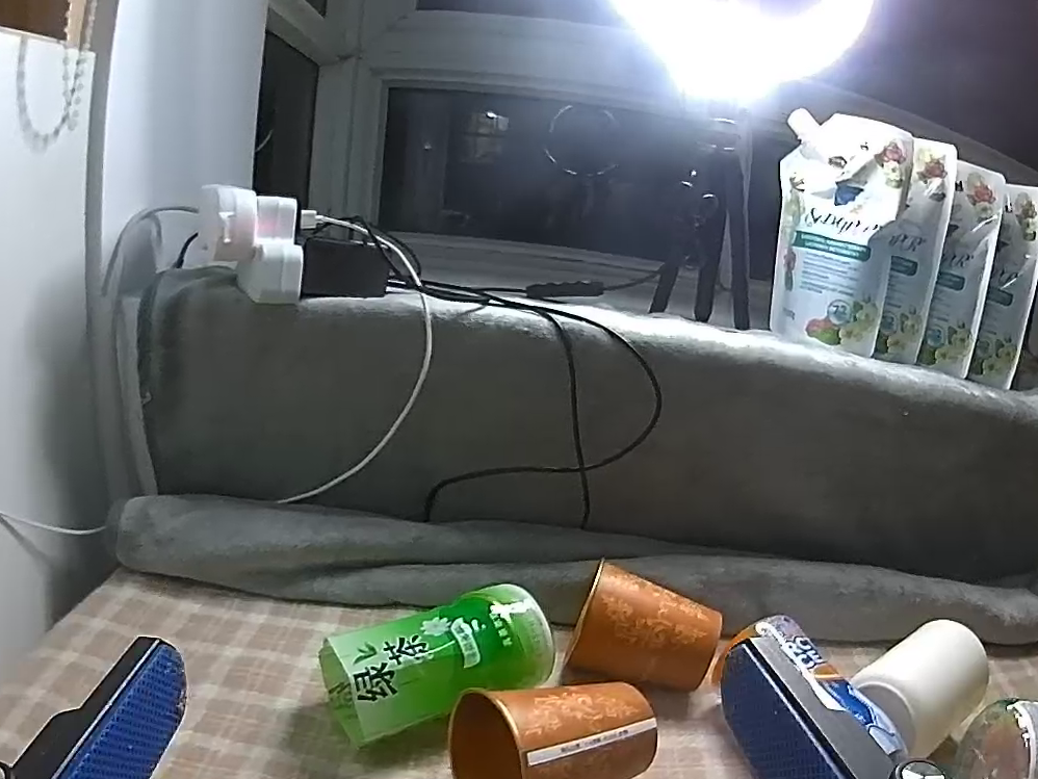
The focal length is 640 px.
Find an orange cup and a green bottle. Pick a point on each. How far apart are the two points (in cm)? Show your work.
Orange cup: at (527, 753), depth ≈ 23.7 cm
Green bottle: at (400, 673), depth ≈ 29.4 cm
Difference across the image ≈ 5.7 cm
Depth difference = 29.4 - 23.7 = 5.7 cm
Total distance = sqrt(difference across the image^2 + depth difference^2) = sqrt(5.7^2 + 5.7^2) = 8.1 cm
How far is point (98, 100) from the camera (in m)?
0.375
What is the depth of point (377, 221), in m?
1.138
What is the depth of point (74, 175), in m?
0.379
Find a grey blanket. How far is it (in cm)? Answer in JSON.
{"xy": [244, 546], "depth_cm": 41.1}
